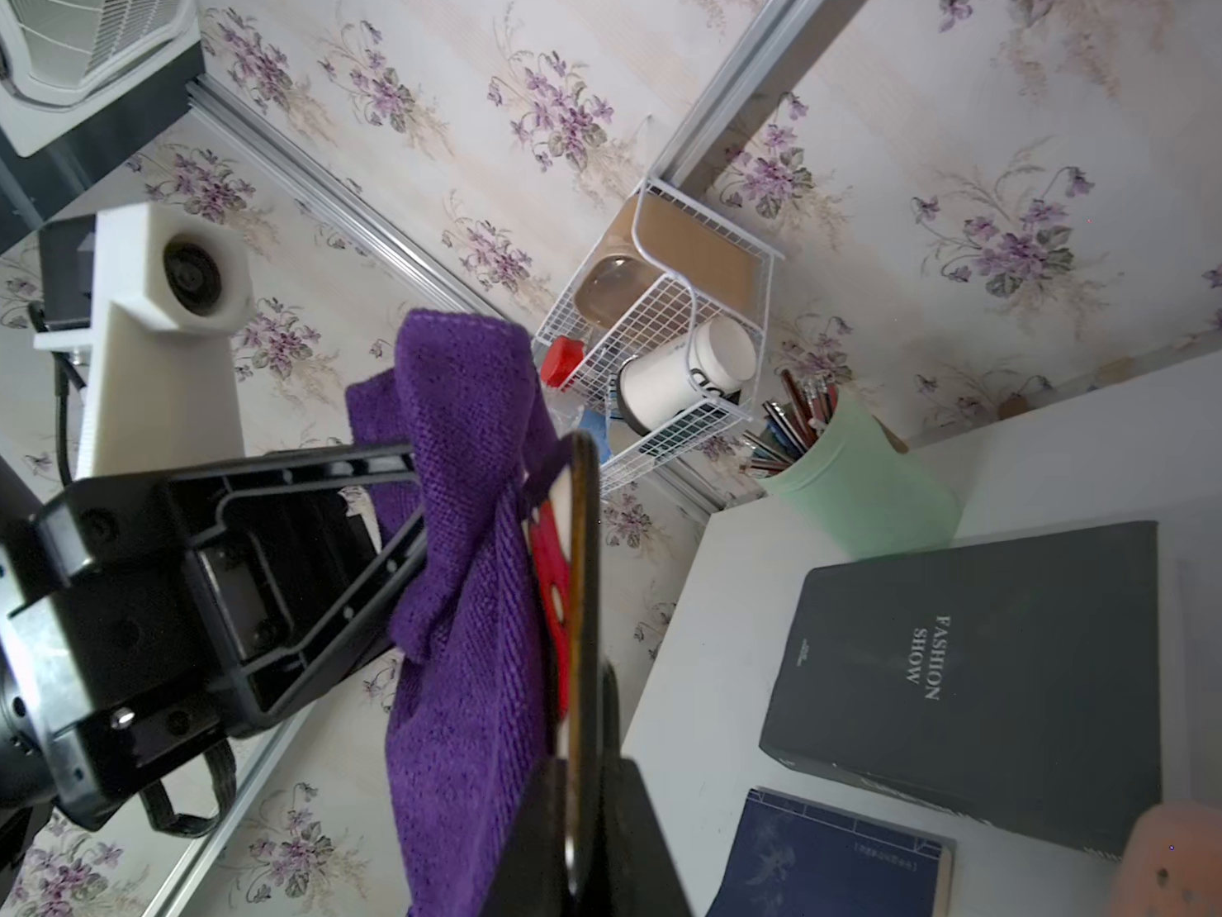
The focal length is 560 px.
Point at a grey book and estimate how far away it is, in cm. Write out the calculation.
Position in the image: (966, 692)
Endpoints: (772, 695), (1158, 688)
Size in pixels = √((1158 - 772)² + (695 - 688)²) = 386 px
Physical size ≈ 26.3 cm
Distance from the camera = focal length · physical size / size in pixels = 560 · 26.3 / 386 = 38.2 cm
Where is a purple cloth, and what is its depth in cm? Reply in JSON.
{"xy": [460, 400], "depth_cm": 13.3}
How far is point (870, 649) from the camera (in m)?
0.454
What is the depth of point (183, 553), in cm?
14.2
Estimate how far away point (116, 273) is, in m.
0.153
